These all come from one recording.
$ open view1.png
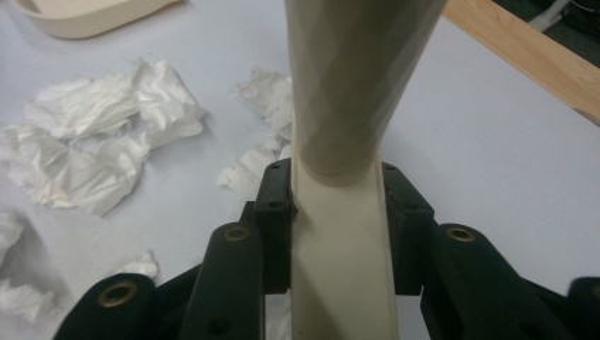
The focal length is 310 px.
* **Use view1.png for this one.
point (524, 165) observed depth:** 19.9 centimeters
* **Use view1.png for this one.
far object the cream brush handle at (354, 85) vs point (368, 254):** point (368, 254)
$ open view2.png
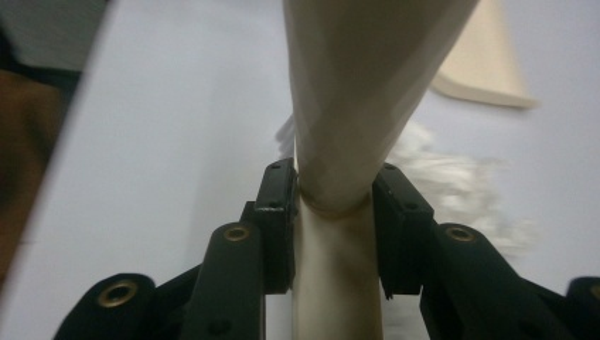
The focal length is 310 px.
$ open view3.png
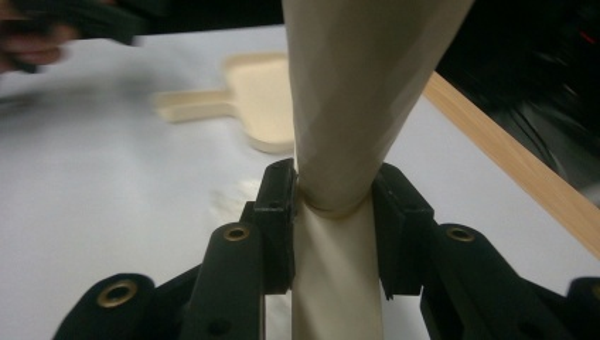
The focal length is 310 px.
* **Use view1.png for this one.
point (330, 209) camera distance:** 8.6 centimeters
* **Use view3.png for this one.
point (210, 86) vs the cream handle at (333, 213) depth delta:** 29.4 centimeters
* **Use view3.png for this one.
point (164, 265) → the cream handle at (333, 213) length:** 19.2 centimeters
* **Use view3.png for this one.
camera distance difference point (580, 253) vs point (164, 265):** 5.7 centimeters
